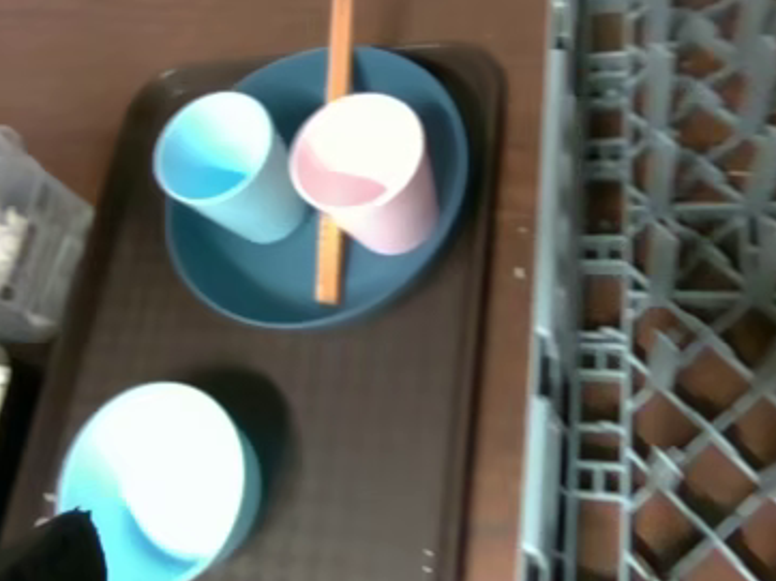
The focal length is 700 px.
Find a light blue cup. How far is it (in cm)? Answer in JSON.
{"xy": [217, 149], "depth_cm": 45.0}
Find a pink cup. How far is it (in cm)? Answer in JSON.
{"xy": [361, 159], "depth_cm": 43.0}
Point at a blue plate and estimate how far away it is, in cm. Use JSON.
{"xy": [251, 277], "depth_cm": 47.5}
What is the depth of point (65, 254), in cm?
50.2
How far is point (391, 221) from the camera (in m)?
0.401
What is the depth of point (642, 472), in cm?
37.3
